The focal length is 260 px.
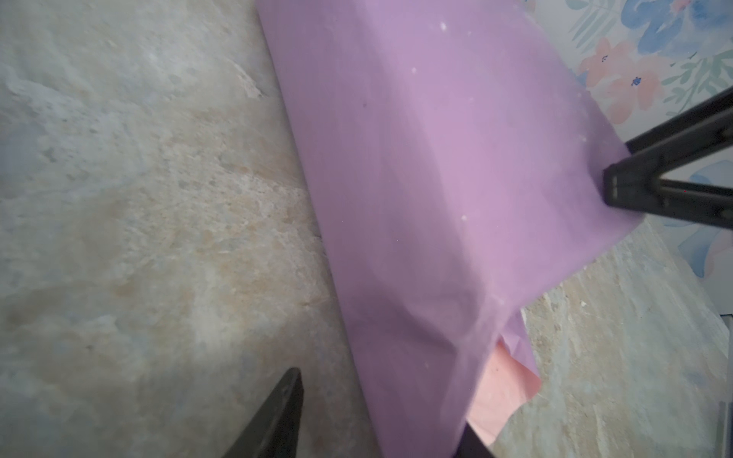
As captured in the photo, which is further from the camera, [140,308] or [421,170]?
[140,308]

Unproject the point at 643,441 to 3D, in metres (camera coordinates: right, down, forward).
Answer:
(0.215, 0.147, 0.195)

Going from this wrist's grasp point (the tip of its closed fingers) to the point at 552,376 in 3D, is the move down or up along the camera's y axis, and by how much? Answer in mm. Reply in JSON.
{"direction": "down", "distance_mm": 38}

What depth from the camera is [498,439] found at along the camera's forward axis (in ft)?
0.441

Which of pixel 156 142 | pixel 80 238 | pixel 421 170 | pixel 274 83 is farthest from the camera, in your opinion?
pixel 274 83

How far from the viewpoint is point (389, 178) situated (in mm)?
71

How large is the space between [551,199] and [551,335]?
0.505 ft

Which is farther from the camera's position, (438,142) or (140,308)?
(140,308)

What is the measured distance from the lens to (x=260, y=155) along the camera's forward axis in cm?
12.7

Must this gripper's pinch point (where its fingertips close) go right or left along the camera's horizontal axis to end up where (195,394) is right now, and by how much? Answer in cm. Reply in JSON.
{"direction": "left", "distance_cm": 5.5}

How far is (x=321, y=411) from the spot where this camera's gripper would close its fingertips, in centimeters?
2.1

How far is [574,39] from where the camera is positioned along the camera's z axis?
506 mm

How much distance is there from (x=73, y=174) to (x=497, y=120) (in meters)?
0.147

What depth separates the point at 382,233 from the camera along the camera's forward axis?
3.05 inches

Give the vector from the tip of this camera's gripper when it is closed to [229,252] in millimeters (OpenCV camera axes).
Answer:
(-53, -44, 11)

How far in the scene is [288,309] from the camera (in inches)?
4.25

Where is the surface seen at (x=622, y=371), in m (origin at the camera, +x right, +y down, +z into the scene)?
(0.220, 0.107, 0.215)

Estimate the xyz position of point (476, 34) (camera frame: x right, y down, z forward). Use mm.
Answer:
(44, -72, 98)

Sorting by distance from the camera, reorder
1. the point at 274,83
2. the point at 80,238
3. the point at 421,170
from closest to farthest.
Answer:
1. the point at 421,170
2. the point at 80,238
3. the point at 274,83

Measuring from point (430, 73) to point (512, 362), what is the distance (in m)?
0.159

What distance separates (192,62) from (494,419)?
0.231 metres

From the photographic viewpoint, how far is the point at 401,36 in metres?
0.075

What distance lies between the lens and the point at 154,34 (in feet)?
0.405

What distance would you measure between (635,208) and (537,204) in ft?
0.214

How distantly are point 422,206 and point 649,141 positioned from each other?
5.76 inches

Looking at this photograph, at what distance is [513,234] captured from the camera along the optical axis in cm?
6.6

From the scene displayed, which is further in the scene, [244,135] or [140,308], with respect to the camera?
[244,135]
